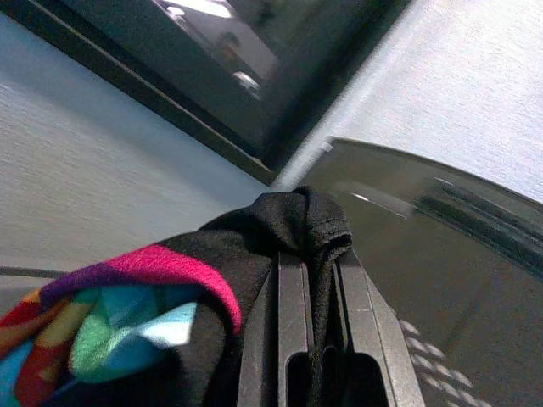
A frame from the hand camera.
the point at [160, 71] z distance from camera: 38.6 cm
the point at [39, 392] depth: 8.0 cm
depth at the point at [251, 330]: 7.0 cm
the point at [97, 315] vs the point at [215, 96] farther: the point at [215, 96]
the point at [187, 359] distance from viewpoint: 6.4 cm
